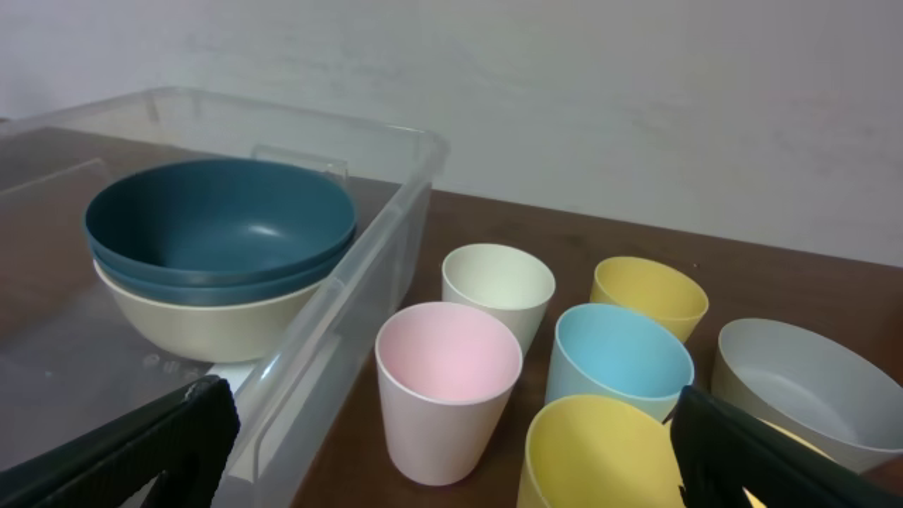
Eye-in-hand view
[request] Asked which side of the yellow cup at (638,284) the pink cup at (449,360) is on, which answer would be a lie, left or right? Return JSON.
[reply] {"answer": "right"}
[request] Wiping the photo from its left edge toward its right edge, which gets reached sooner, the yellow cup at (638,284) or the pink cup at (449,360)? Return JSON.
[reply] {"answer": "the pink cup"}
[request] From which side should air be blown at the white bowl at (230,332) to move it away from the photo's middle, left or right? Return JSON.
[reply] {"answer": "right"}
